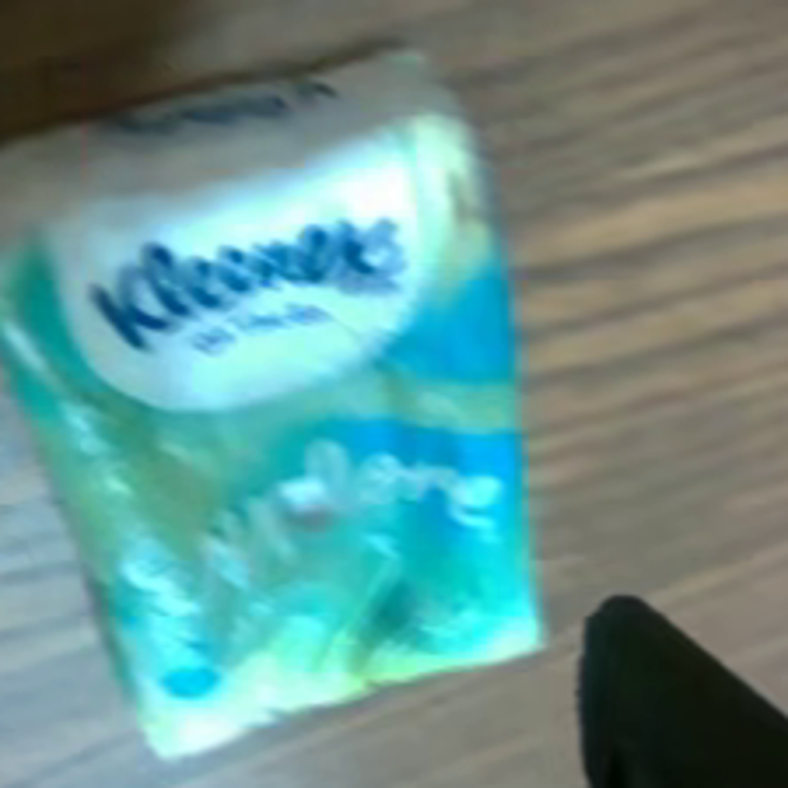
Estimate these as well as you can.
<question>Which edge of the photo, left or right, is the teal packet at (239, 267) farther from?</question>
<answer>Right.</answer>
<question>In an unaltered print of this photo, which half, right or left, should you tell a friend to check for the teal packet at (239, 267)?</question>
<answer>Left.</answer>
